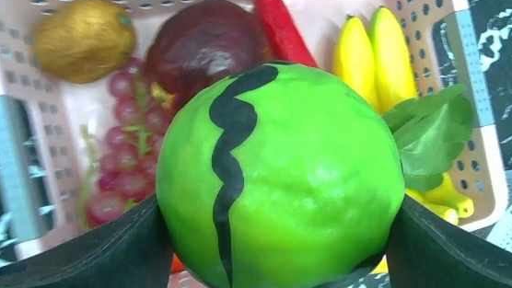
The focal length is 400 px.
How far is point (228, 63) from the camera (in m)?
0.245
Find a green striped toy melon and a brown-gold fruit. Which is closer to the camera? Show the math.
Green striped toy melon: at (282, 187), depth ≈ 9.9 cm
Brown-gold fruit: at (84, 39), depth ≈ 23.6 cm
Comparison: 9.9 < 23.6
Closer to the camera: green striped toy melon
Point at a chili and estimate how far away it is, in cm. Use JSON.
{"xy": [282, 26], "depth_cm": 28.5}
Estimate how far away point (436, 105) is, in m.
0.262
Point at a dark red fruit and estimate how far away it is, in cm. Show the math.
Position in the image: (203, 50)
Opposite edges: (148, 76), (257, 17)
Span in the image = √((257 - 148)² + (76 - 17)²) = 124 px
Real span ≈ 7.8 cm
Distance from the camera = focal length × real span / span in the image = 400 × 7.8 / 124 = 25.2 cm
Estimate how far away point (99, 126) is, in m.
0.294
